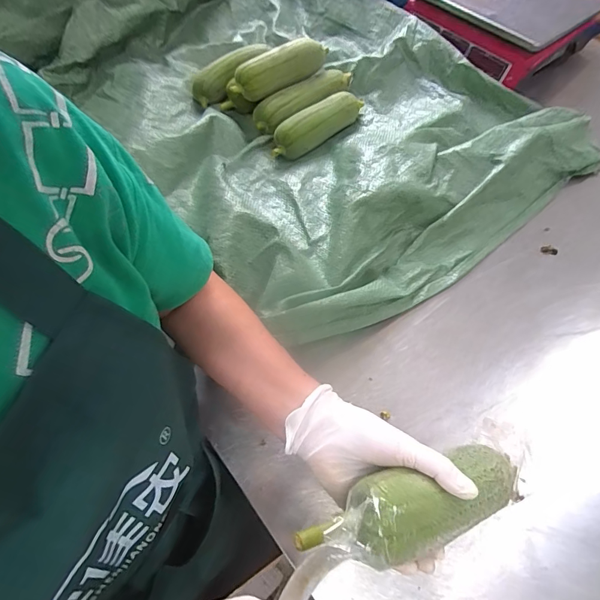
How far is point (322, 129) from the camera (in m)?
0.683
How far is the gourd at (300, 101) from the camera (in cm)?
72.8
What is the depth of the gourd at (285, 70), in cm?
71.2
